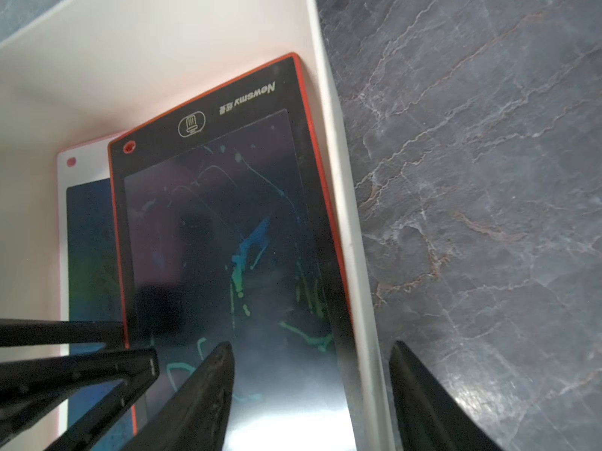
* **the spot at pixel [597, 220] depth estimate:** 10.3 cm.
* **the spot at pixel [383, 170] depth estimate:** 13.7 cm.
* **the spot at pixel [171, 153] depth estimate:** 15.9 cm.
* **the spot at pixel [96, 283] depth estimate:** 18.2 cm.
